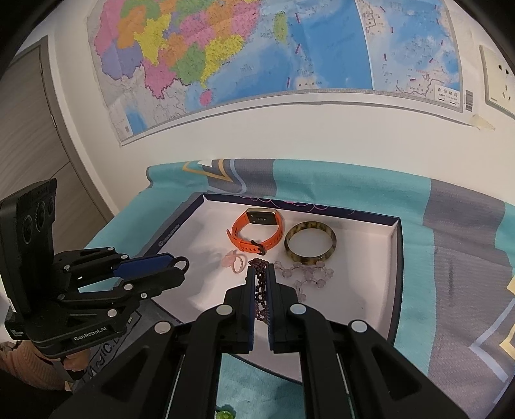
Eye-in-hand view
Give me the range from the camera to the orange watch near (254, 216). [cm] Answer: 26.6
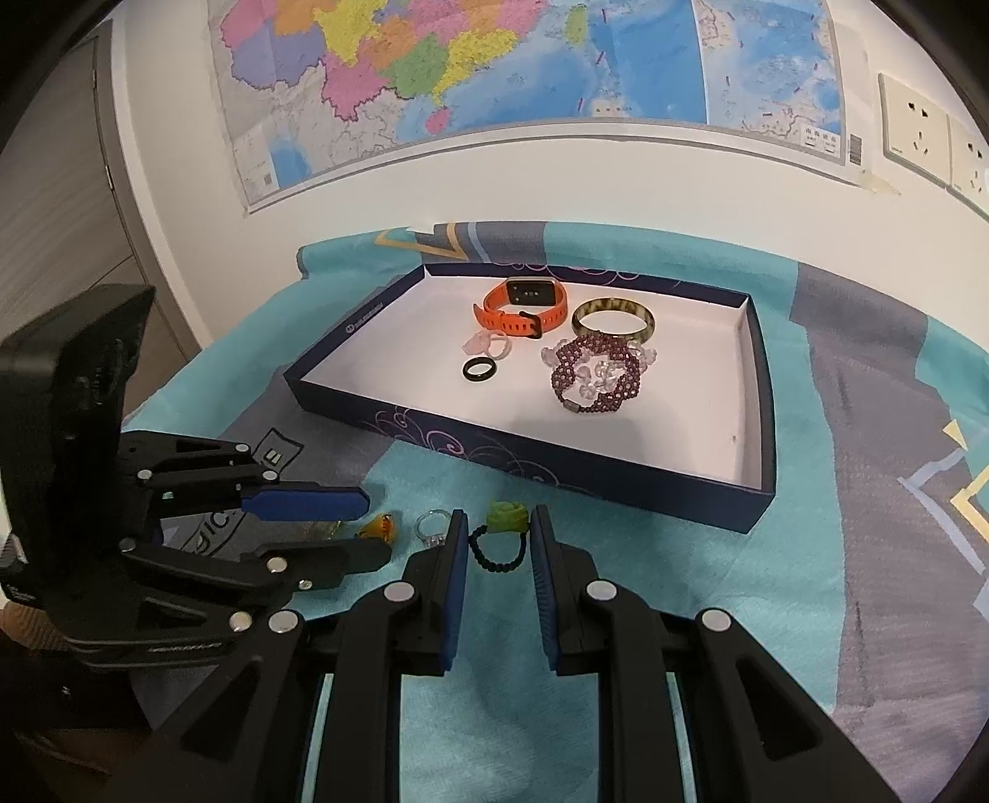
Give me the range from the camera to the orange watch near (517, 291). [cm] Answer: 29.8
